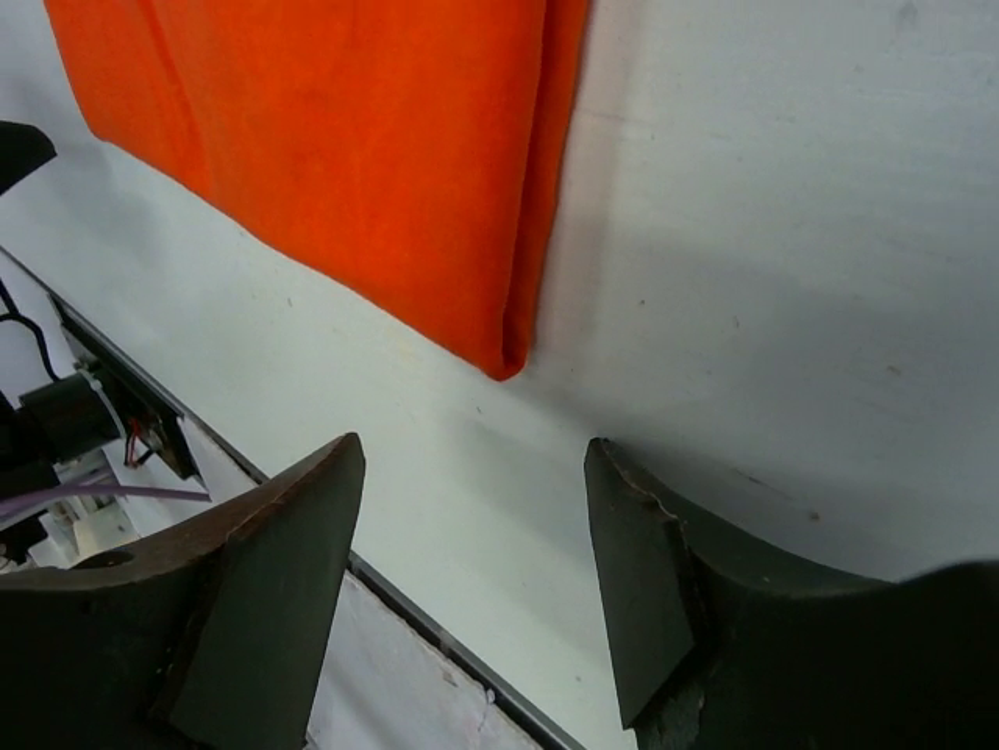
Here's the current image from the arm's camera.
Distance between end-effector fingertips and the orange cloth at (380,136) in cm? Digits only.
7.4
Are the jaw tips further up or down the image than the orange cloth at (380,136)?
down
